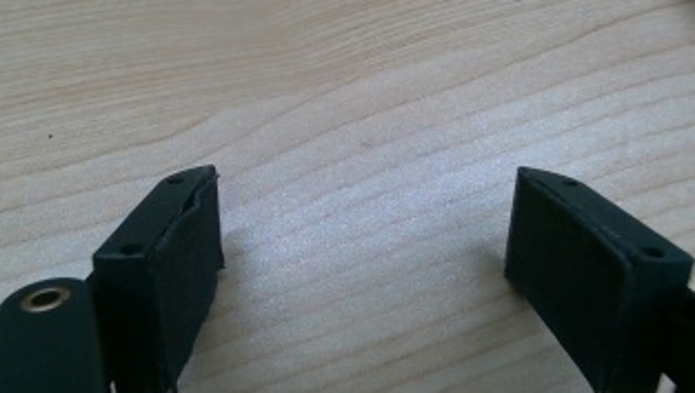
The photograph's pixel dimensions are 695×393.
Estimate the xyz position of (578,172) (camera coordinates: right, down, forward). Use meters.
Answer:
(0.056, -0.006, 0.121)

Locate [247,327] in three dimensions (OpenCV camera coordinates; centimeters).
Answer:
(-2.1, 2.7, 10.0)

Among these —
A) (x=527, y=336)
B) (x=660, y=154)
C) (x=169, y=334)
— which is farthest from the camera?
(x=660, y=154)

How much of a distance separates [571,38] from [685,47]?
0.032 metres

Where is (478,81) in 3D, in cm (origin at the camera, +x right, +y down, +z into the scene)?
(3.6, -3.2, 13.3)

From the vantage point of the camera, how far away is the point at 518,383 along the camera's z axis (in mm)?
98

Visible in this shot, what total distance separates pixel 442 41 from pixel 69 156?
4.18 inches

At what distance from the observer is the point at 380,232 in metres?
0.111

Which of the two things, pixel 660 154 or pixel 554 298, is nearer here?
pixel 554 298

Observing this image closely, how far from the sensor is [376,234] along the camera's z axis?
111 millimetres

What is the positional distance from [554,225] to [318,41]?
87mm

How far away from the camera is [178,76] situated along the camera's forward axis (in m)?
0.129

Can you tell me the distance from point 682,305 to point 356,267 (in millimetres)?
59

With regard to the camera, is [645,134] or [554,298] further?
[645,134]

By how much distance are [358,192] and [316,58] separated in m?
0.044

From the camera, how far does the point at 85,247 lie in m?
0.106

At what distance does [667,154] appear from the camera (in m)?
0.125

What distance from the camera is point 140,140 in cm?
11.9

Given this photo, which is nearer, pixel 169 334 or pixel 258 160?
pixel 169 334

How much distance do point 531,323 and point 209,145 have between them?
8.4cm

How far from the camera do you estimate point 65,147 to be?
4.62 inches

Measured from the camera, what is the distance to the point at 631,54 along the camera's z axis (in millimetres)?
140

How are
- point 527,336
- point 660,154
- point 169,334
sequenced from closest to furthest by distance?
1. point 169,334
2. point 527,336
3. point 660,154
